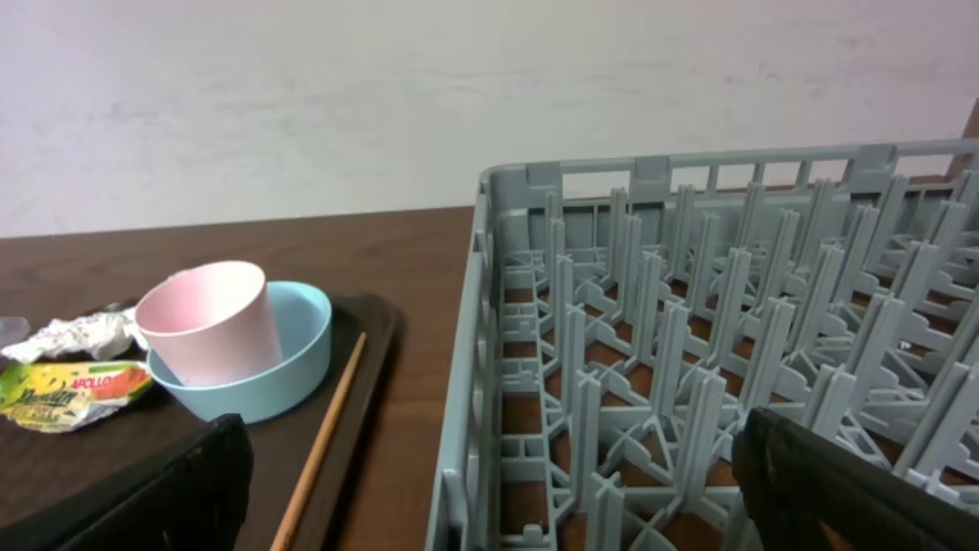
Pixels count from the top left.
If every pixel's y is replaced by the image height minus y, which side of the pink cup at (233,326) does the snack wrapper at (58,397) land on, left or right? left
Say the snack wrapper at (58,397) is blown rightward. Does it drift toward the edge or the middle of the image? the middle
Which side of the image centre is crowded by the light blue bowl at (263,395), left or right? left
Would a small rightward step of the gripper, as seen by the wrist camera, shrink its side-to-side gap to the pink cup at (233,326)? no
